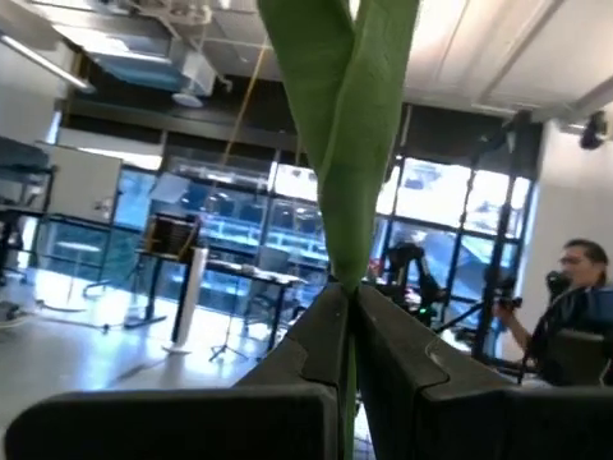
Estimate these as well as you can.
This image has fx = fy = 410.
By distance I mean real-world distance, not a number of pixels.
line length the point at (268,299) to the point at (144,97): 2.8 m
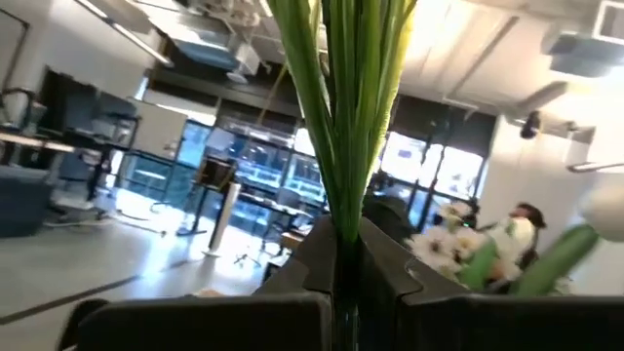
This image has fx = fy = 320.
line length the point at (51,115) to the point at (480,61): 4.6 m
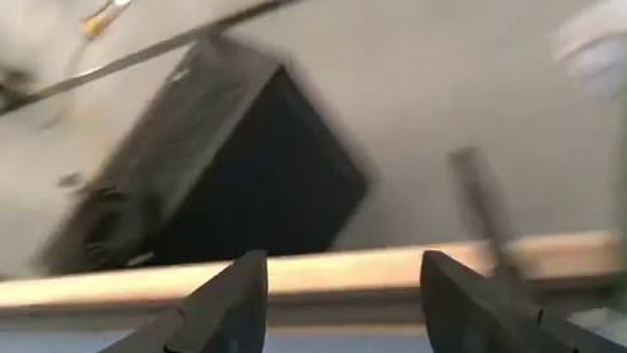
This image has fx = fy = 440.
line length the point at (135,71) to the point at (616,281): 2.2 m
